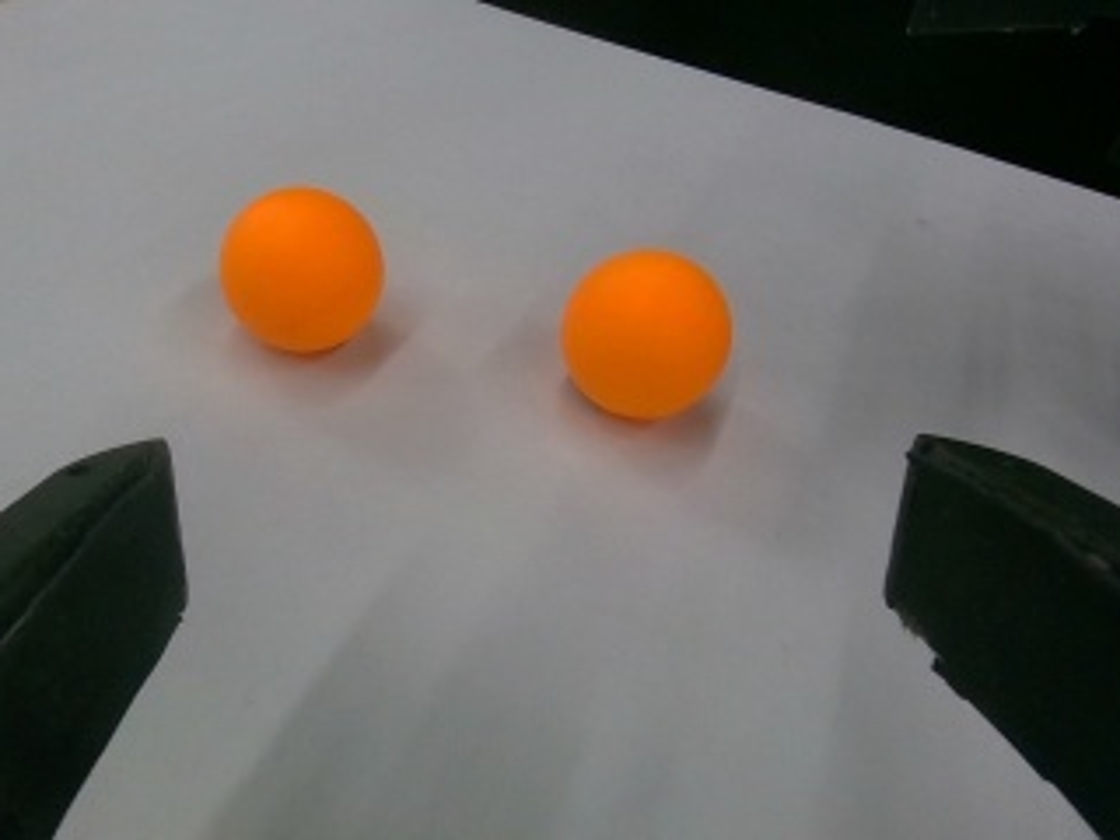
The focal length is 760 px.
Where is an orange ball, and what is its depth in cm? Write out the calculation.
Pixel: (302, 250)
Edge pixels: (302, 187), (302, 351)
Span in the image = 351 - 187 = 164 px
Physical span ≈ 3.9 cm
Depth = focal length × physical span / span in the image = 760 × 3.9 / 164 = 18.1 cm
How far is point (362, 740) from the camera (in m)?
0.130
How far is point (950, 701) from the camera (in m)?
0.149
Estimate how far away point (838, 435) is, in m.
0.200
